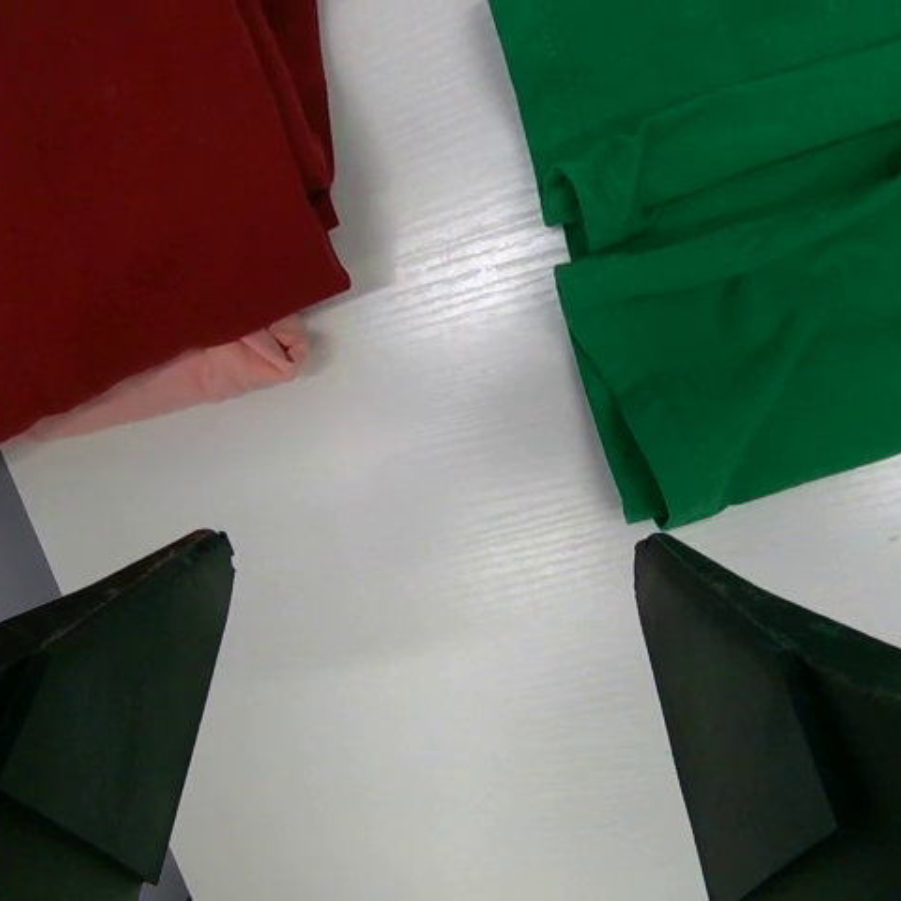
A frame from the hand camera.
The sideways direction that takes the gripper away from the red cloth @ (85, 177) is right.
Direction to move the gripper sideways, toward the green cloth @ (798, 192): right.
